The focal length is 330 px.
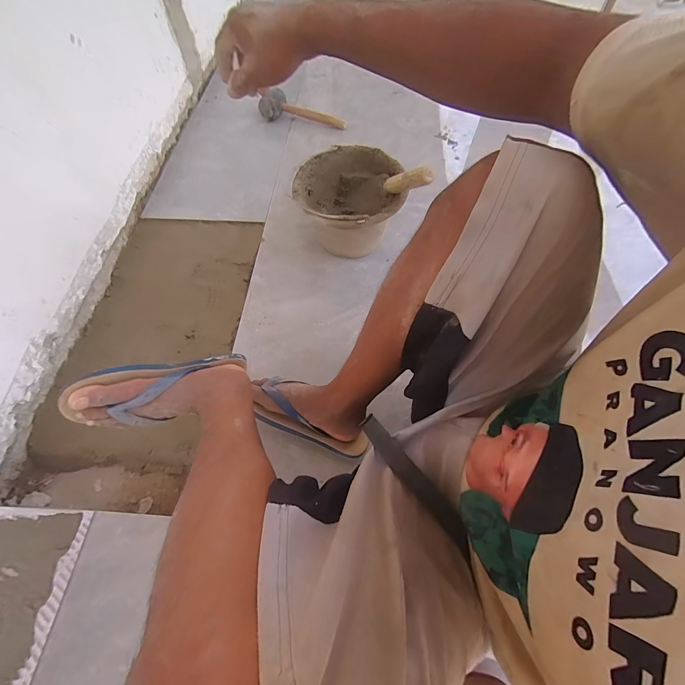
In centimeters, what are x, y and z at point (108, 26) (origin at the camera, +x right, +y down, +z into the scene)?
(-54.7, -73.9, 77.0)

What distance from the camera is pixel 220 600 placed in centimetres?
21.2

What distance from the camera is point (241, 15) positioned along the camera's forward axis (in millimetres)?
332

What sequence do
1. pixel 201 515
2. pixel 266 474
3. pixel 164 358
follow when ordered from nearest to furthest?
pixel 201 515
pixel 266 474
pixel 164 358

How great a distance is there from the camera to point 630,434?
20.9 cm

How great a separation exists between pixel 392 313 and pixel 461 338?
0.304 feet

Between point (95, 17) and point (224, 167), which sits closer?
point (95, 17)

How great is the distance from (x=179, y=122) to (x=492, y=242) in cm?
125.6

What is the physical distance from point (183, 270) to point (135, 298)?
134 mm

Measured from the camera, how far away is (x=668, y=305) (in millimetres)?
216

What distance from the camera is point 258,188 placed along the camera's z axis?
0.985 metres

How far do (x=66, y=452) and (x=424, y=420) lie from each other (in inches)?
27.15

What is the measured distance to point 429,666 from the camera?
23.6cm

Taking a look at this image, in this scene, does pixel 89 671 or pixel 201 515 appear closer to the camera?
pixel 201 515

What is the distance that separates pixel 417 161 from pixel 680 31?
993mm

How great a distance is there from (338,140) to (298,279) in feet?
2.019

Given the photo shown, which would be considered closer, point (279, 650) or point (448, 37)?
point (279, 650)

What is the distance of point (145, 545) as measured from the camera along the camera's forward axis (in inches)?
21.25

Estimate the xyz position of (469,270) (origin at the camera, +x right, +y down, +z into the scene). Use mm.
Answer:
(116, -66, 301)

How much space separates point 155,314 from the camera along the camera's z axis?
807mm

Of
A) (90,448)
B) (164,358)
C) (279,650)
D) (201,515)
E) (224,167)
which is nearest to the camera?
(279,650)

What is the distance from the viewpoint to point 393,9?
0.982 feet

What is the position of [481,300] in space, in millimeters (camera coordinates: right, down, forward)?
(128, -38, 302)
